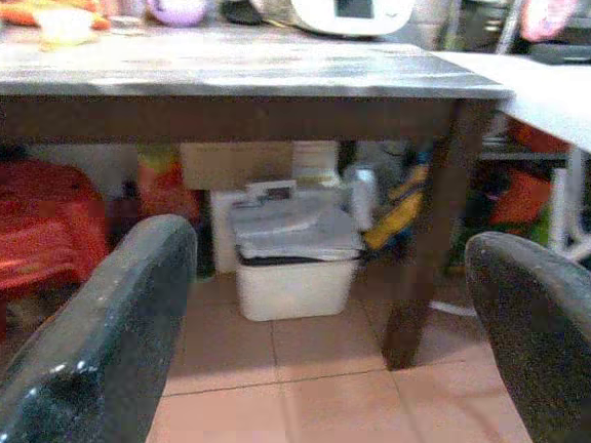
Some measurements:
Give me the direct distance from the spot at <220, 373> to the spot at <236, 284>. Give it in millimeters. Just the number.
307
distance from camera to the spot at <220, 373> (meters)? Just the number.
0.973
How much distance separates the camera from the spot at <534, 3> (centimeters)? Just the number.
83.3
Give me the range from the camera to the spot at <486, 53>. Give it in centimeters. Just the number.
96.9
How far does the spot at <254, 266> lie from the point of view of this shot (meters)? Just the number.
0.982
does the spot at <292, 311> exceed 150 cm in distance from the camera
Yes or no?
No
